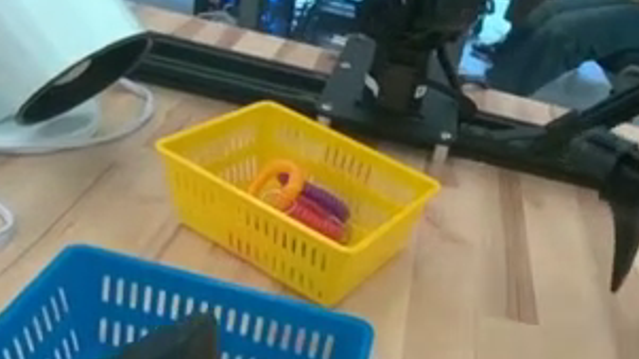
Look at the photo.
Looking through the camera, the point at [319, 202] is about 47 centimetres away.
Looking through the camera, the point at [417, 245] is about 49 centimetres away.
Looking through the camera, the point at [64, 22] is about 46 centimetres away.
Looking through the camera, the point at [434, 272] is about 47 centimetres away.
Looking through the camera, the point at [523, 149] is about 61 centimetres away.
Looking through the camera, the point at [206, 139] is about 48 centimetres away.
